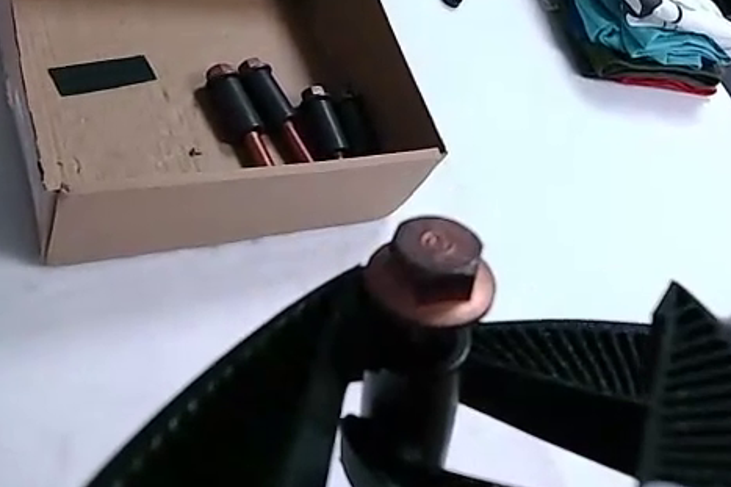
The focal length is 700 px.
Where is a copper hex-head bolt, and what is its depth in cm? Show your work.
Location: (428, 277)
Endpoints: (429, 218), (429, 326)
Span in the image = 326 - 218 = 108 px
Actual span ~ 1.7 cm
Depth = focal length * actual span / span in the image = 700 * 1.7 / 108 = 11.0 cm
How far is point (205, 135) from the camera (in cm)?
39.0
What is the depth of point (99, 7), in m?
0.405
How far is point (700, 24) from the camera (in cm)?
59.6
